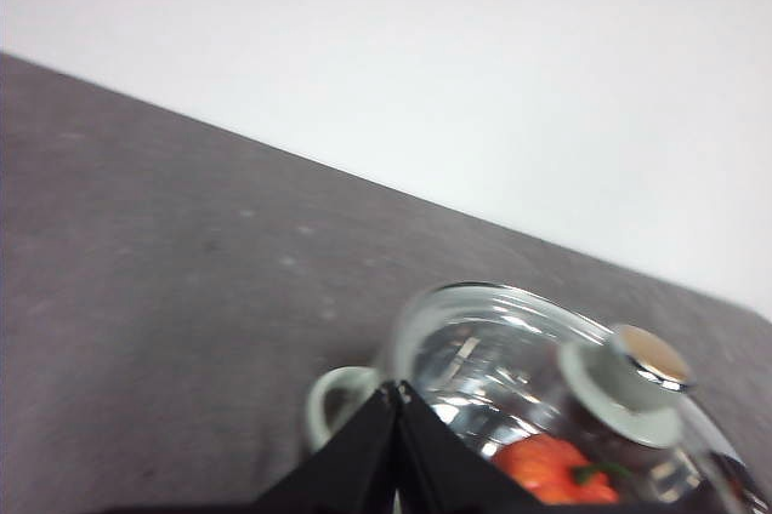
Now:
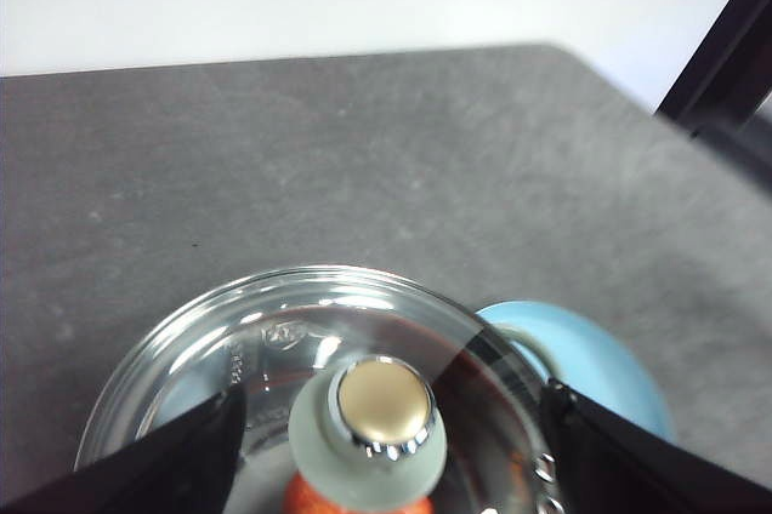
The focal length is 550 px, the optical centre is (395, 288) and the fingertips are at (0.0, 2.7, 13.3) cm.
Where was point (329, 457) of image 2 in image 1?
[595, 386]
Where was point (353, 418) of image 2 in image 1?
[633, 350]
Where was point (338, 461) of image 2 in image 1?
[603, 390]
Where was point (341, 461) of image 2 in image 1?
[605, 391]
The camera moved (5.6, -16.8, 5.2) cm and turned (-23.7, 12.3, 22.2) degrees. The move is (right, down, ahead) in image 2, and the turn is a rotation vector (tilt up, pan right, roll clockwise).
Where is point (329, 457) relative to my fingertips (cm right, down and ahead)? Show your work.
In image 1: (595, 386)
Lens distortion: small
Without the rotation = (595, 386) rotated by (23.7, -12.3, -22.2) degrees = (453, 101)
Parallax in y = 101 - 457 = -356 px
Pixels from centre = 101 - 288 = -187 px
Depth = (focal length * move down - pixels from centre * move ahead) / parallax = (550 * (-16.8) - (-187) * 5.2) / (-356) = (-9240 - (-972.4)) / (-356) = -8267.6 / (-356) = 23.2 cm
Right of the camera = (x - centre x) * depth / focal length = (329 - 395) * 23.2 / 550 = -2.8 cm
Down from the camera = (y - centre y) * depth / focal length = (457 - 288) * 23.2 / 550 = 7.1 cm
From the fingertips = (right, down, depth) - fingertips = (-2.8, 7.1, 23.2) - (0.0, 2.7, 13.3) = (-2.8, 4.4, 9.9) cm
Between the fingers? no
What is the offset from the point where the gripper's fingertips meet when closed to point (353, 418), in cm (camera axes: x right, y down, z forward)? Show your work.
In image 1: (633, 350)
Lens distortion: small
Without the rotation = (633, 350) rotated by (23.7, -12.3, -22.2) degrees = (477, 51)
Parallax in y = 51 - 418 = -367 px
Pixels from centre = 51 - 288 = -237 px
Depth = (focal length * move down - pixels from centre * move ahead) / parallax = (550 * (-16.8) - (-237) * 5.2) / (-367) = (-9240 - (-1232.4)) / (-367) = -8007.6 / (-367) = 21.8 cm
Right of the camera = (x - centre x) * depth / focal length = (353 - 395) * 21.8 / 550 = -1.7 cm
Down from the camera = (y - centre y) * depth / focal length = (418 - 288) * 21.8 / 550 = 5.2 cm
From the fingertips = (right, down, depth) - fingertips = (-1.7, 5.2, 21.8) - (0.0, 2.7, 13.3) = (-1.7, 2.5, 8.5) cm
Between the fingers? no
